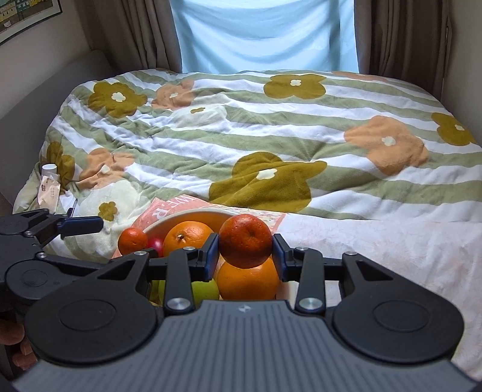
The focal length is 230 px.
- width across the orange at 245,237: 0.031m
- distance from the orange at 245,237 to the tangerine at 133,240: 0.148m
